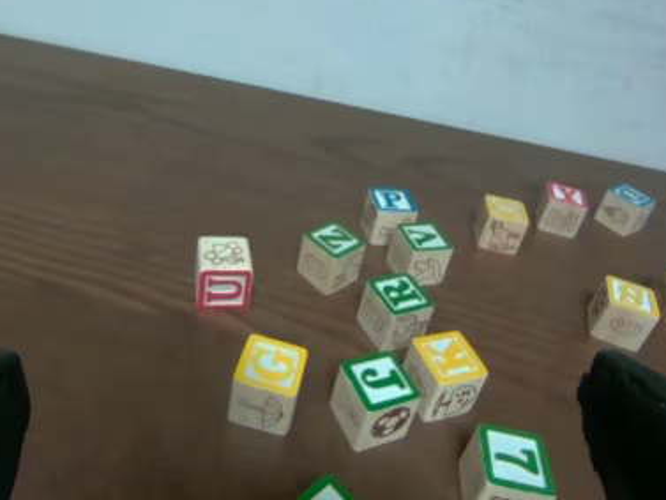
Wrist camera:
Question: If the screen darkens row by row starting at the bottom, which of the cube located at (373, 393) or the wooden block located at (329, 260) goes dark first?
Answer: The cube.

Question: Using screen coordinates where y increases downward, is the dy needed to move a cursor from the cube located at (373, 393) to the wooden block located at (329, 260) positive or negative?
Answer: Negative.

